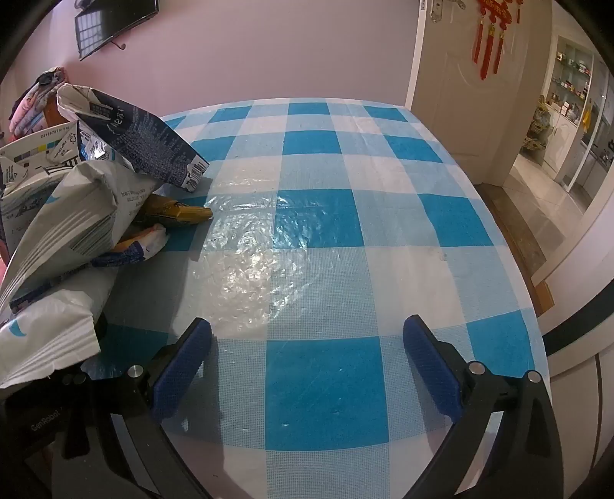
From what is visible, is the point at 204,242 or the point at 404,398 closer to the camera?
the point at 404,398

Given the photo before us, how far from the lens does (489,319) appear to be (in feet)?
0.368

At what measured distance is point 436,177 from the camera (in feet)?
0.638

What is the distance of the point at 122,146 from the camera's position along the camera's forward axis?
0.094m

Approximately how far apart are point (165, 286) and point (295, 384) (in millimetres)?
96

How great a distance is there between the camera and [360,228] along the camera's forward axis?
153 millimetres

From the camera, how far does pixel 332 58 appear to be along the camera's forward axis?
2.986ft

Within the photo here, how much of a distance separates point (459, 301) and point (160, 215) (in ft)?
0.662

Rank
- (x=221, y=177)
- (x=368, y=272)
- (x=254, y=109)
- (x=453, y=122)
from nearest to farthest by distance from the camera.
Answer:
1. (x=368, y=272)
2. (x=221, y=177)
3. (x=254, y=109)
4. (x=453, y=122)

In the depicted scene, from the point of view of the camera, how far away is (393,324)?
0.115 metres

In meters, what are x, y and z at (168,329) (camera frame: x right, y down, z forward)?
(-0.078, 0.042, 0.110)

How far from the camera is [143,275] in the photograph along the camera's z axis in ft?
0.426

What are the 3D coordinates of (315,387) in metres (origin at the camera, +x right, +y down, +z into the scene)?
(0.003, 0.061, 0.097)

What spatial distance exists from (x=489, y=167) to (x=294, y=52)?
1.355 m

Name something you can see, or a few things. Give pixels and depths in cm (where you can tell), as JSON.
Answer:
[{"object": "grey-white bag", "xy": [69, 215]}, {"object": "navy bag", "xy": [146, 150], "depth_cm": 11.3}, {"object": "open doorway", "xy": [557, 154]}, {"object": "door", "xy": [453, 96], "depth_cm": 72.1}, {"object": "yellow wrapper", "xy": [180, 213], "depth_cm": 13.9}]

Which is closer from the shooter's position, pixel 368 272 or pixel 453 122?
pixel 368 272

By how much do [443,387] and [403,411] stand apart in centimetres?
3.6

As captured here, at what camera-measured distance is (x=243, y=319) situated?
0.381ft
